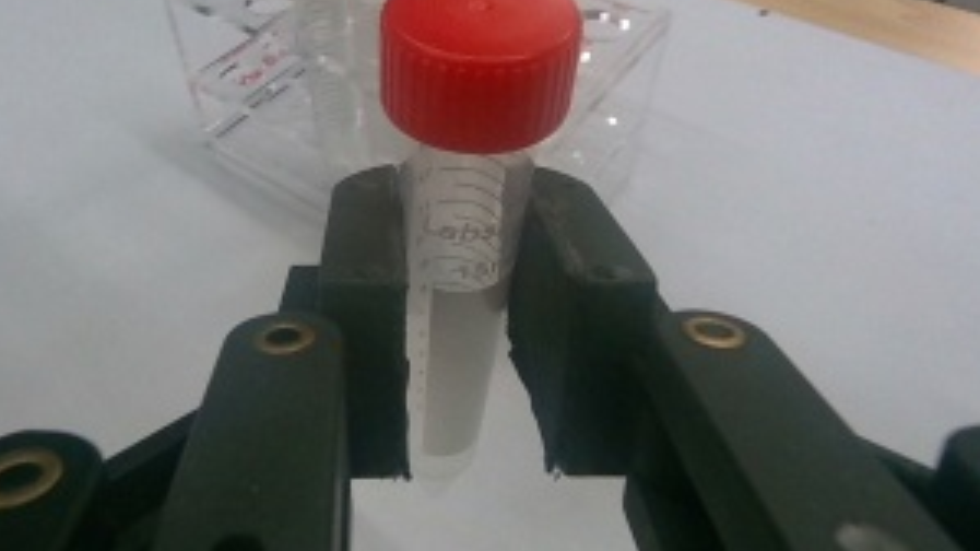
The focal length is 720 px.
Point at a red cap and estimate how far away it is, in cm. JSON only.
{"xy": [480, 18], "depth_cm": 7.2}
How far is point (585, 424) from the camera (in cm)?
8.1
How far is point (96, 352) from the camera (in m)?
0.228
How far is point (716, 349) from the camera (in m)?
0.071
